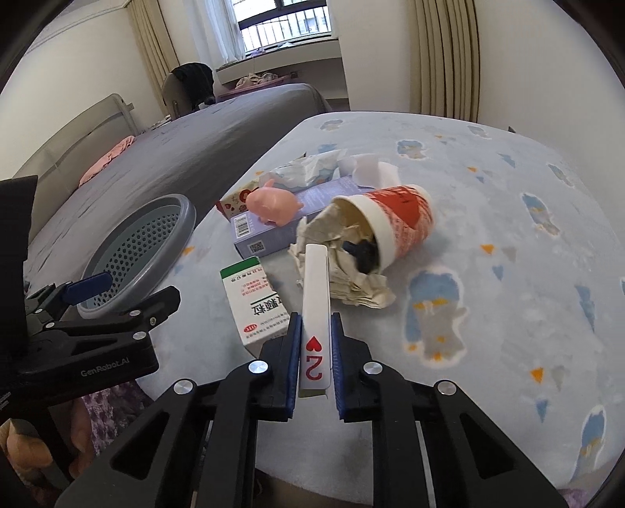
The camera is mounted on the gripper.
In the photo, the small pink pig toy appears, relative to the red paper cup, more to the left.
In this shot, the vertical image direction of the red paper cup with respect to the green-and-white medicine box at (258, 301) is up.
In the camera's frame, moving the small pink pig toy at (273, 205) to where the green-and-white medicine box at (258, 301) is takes 0.7 cm left, 7.9 cm down and 2.6 cm back.
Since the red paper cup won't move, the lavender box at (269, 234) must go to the right in the image to meet it.
